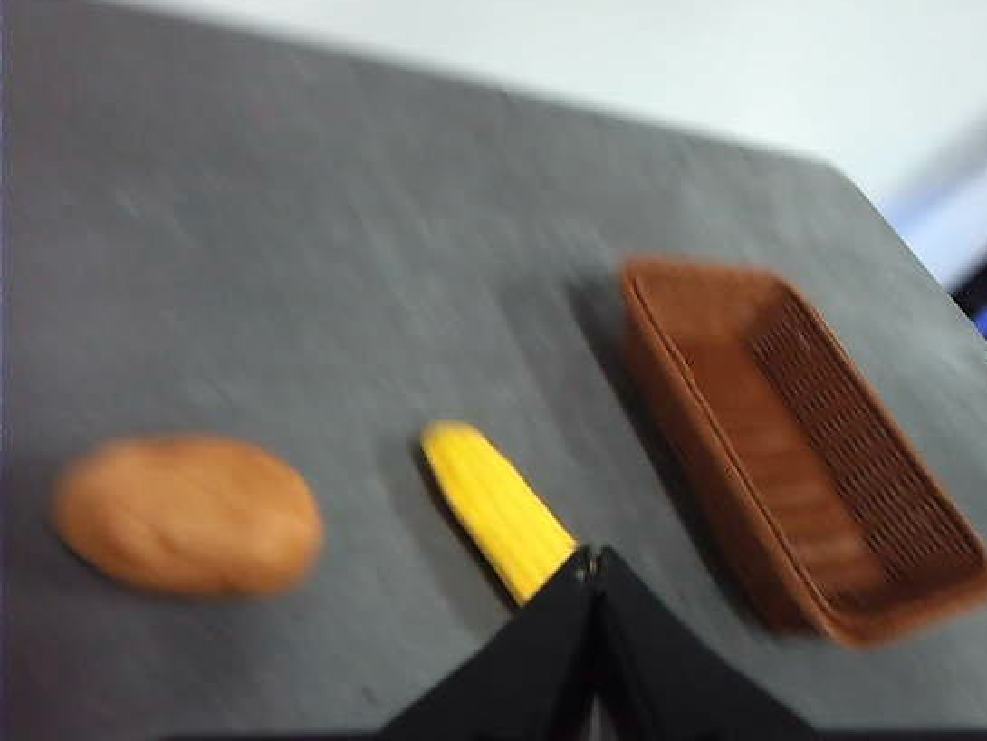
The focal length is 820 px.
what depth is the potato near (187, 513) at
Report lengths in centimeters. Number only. 30
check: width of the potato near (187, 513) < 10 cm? yes
